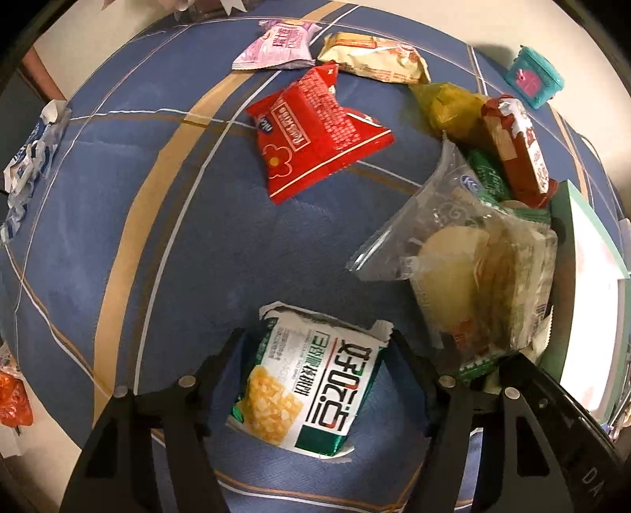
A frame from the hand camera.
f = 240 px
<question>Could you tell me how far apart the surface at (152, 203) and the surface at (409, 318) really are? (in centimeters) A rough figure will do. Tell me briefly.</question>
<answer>The Euclidean distance from the surface at (152, 203) to the surface at (409, 318) measures 17 cm.</answer>
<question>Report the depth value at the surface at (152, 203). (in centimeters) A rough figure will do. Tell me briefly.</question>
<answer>The surface at (152, 203) appears at a camera distance of 13 cm.</answer>
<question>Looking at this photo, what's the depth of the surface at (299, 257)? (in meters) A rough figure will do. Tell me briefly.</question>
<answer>The depth of the surface at (299, 257) is 0.13 m.</answer>
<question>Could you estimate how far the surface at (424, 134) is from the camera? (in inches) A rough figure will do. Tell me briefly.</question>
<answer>The surface at (424, 134) is at a depth of 6 in.</answer>
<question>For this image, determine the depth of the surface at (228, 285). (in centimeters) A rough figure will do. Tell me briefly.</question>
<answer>Relative to the camera, the surface at (228, 285) sits at a depth of 12 cm.</answer>
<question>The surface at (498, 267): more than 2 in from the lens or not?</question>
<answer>yes</answer>
